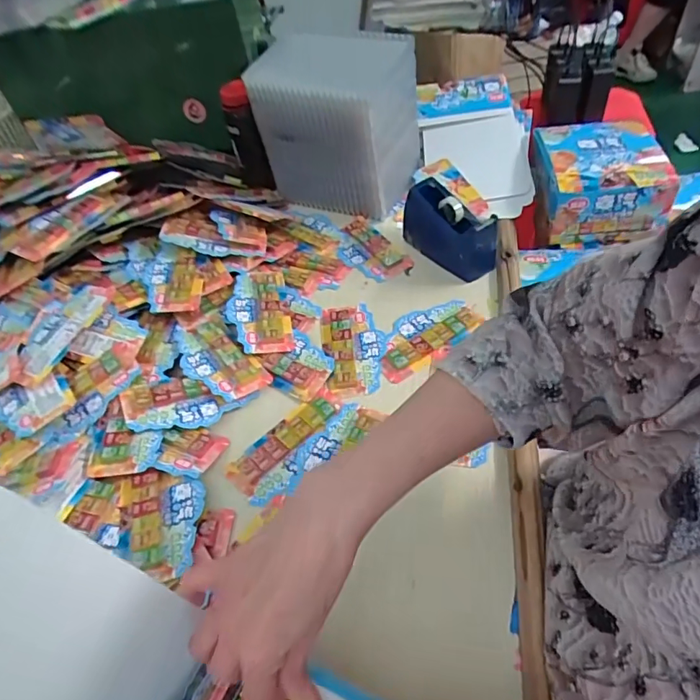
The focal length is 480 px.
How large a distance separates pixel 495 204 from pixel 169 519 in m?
0.59

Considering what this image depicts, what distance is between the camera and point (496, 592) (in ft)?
1.35

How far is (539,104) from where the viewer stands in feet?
3.49

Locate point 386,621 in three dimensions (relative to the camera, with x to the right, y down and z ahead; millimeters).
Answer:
(29, 219, 390)

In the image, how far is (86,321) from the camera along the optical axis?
57.7 centimetres

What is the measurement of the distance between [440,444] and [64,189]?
676mm

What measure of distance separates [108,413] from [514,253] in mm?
537

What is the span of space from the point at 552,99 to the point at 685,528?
108.3 centimetres

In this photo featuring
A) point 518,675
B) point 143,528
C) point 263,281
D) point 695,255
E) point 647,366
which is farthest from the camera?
point 263,281

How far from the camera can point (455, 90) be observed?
85.4 cm

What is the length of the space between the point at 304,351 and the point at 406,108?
16.17 inches

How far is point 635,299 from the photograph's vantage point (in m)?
0.27

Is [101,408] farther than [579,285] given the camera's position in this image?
Yes

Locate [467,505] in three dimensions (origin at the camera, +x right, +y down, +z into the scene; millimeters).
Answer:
(109, 145, 451)

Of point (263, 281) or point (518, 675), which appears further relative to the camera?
point (263, 281)

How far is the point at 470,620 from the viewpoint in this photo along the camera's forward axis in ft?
1.30

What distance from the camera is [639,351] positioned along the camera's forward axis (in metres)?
0.28

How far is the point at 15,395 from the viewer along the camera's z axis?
1.755ft

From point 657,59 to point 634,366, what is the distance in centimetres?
236.6

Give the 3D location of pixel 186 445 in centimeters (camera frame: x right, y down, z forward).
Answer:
(-17.5, 10.2, 51.8)

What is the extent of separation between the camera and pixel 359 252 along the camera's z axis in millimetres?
712

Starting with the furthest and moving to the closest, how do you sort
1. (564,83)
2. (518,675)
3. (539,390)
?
(564,83), (518,675), (539,390)

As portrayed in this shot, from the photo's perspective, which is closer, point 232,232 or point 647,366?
point 647,366
